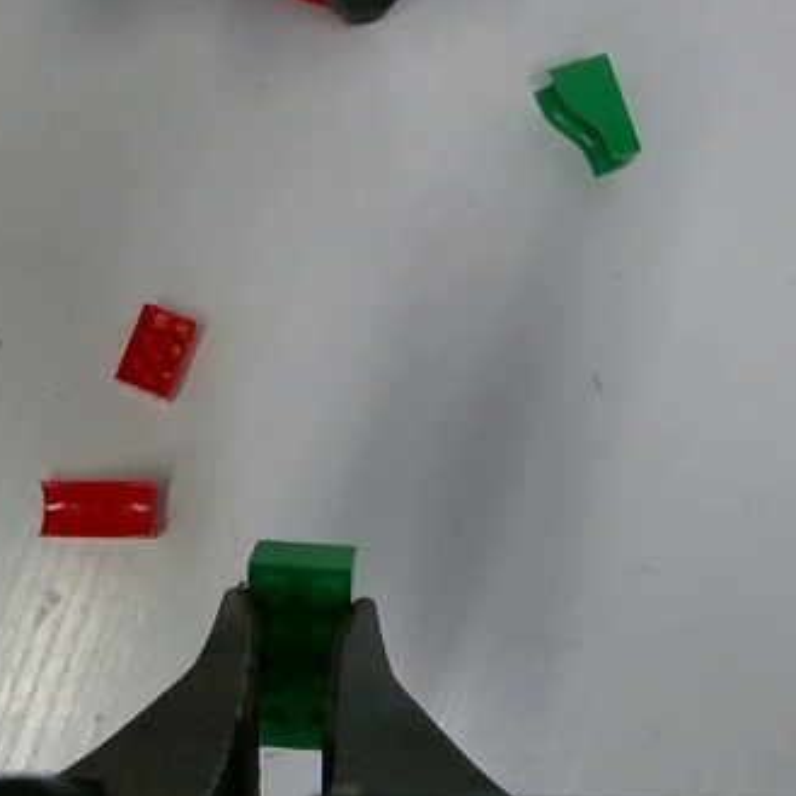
Q1. How wide do my fingers need to spread to hold the green lego near (584, 110)? (Unit: millimetres)
A1. 21 mm

Q2. What's the camera depth reading for the green lego near (584, 110)? (Unit: millimetres)
A2. 283 mm

Q3. How long is the green lego near (584, 110) please? (Unit: millimetres)
A3. 34 mm

